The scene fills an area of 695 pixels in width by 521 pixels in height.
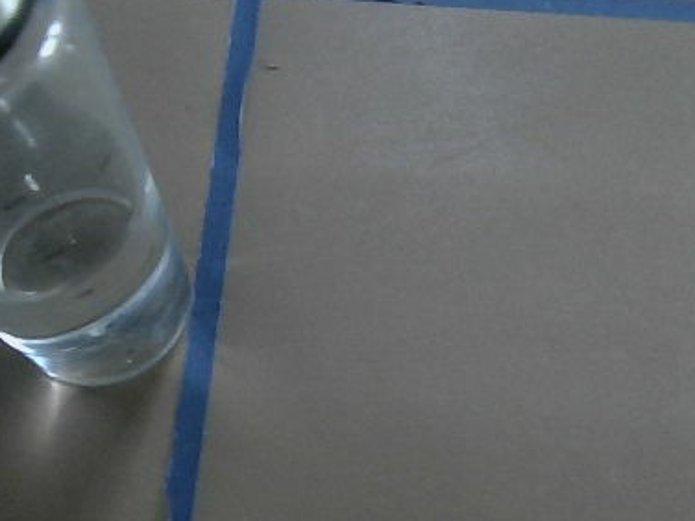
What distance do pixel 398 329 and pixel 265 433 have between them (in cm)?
5.6

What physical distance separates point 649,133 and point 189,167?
166mm

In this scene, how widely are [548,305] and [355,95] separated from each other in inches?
4.05

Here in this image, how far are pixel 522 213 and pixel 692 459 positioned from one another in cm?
9.8

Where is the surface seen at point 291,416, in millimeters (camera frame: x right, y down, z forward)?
(-18, 50, 271)

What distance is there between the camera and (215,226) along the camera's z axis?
0.294 metres

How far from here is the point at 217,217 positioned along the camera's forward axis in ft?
0.969

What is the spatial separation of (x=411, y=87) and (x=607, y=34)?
79 millimetres

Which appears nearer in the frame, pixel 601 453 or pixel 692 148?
pixel 601 453

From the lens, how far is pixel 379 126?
0.312 m

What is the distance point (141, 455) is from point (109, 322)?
5.9 centimetres

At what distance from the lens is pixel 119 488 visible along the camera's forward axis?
259 mm

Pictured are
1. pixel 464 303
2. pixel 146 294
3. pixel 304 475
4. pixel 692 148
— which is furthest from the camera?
pixel 692 148

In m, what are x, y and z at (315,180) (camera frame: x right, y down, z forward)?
(-0.011, -0.028, 0.303)

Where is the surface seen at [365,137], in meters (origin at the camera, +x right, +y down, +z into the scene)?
(0.006, -0.044, 0.310)

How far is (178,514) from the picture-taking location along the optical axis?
0.844 feet

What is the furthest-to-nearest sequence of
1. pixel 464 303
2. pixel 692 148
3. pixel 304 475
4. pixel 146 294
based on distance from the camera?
pixel 692 148
pixel 464 303
pixel 304 475
pixel 146 294

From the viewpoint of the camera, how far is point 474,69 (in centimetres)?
32.3

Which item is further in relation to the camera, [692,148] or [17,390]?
[692,148]

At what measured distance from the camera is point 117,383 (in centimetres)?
27.1

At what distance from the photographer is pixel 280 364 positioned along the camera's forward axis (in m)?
0.277

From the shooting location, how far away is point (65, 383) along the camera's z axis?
0.271 meters

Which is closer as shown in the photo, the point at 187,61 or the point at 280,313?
the point at 280,313
